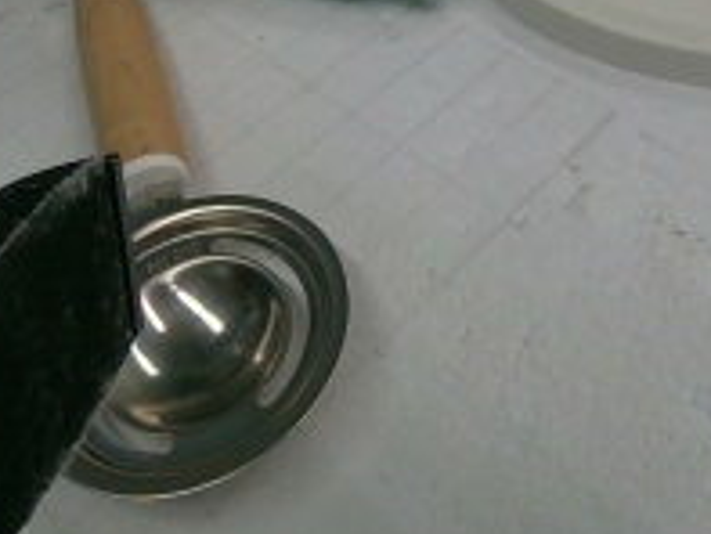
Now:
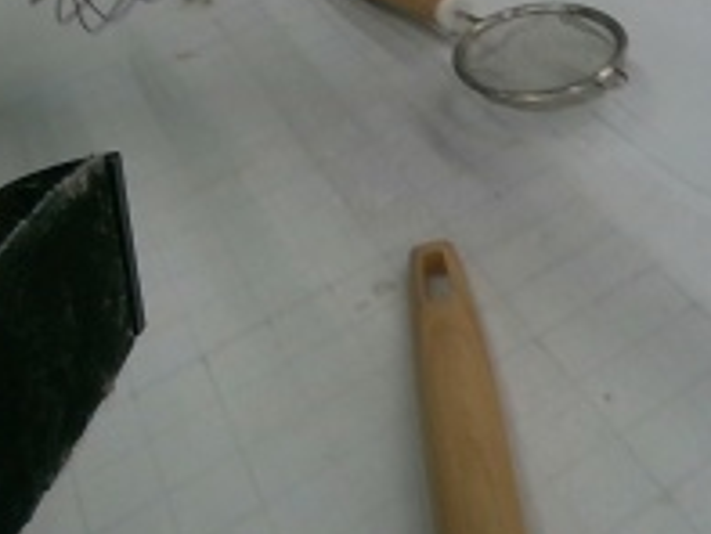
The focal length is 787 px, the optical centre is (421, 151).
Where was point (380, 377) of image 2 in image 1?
[53, 68]
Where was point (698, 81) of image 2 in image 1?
out of view
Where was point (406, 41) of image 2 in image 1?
out of view
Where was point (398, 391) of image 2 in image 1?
[70, 73]
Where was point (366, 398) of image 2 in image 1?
[39, 85]
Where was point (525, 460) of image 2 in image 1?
[187, 92]
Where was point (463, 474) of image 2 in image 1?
[114, 85]
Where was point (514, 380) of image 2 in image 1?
[178, 43]
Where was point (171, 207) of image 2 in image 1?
out of view
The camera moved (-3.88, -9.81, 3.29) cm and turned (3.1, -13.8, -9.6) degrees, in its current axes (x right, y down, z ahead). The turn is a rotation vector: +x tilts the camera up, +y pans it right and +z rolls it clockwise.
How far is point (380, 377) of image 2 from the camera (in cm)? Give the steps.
Match in image 1: (53, 68)
Lens distortion: small
Without the rotation = (53, 68) rotated by (-3.1, 13.8, 9.6) degrees = (278, 75)
Parallax in y = 75 − 377 = -302 px
Pixels from centre = 75 − 151 = -76 px
Depth = (focal length × move down − pixels from centre × move ahead) ÷ parallax = (787 × (-9.81) − (-76) × 3.29) ÷ (-302) = (-7720.47 − (-250.04)) ÷ (-302) = -7470.43 ÷ (-302) = 24.7 cm
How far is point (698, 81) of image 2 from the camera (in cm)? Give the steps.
Match in image 1: out of view, so can't triangulate
Depth by eye ≈ 32.0 cm
